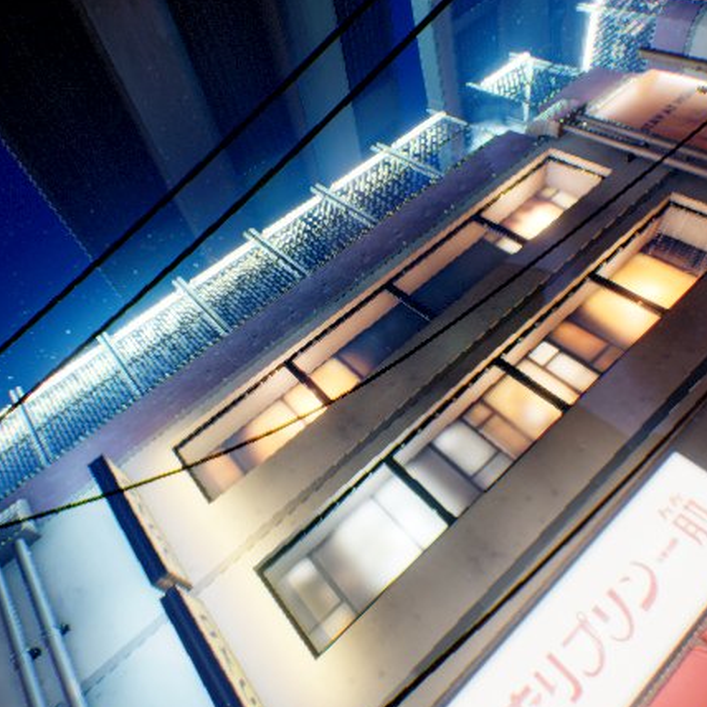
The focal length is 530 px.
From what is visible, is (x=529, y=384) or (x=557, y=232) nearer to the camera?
(x=529, y=384)

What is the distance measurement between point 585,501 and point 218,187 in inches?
758

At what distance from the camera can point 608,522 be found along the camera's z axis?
320 inches

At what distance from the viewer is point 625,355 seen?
944 cm

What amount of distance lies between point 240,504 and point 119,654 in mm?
2713

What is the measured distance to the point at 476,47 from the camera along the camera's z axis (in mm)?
28544

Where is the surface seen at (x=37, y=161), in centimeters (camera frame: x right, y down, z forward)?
(-1171, -713, 1865)

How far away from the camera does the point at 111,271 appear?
2267 centimetres

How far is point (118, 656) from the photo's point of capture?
7.86m

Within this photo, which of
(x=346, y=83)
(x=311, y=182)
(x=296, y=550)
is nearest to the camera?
(x=296, y=550)

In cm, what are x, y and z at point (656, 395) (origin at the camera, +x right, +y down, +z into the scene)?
(490, 66, 892)

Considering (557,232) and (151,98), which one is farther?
(151,98)

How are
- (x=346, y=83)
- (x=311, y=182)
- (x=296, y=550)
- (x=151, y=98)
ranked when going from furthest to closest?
(x=311, y=182), (x=346, y=83), (x=151, y=98), (x=296, y=550)

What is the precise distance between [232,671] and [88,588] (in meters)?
3.19

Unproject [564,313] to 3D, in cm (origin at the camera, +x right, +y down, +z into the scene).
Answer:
(437, -87, 1130)

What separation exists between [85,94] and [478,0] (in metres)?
20.2

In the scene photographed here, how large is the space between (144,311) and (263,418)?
17.0 m

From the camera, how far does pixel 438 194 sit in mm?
12904

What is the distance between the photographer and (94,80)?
18.2 metres

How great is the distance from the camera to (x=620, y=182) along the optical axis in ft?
39.4

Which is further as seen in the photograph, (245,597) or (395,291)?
(395,291)

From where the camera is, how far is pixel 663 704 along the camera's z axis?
6393 millimetres

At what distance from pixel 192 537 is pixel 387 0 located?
83.4 feet
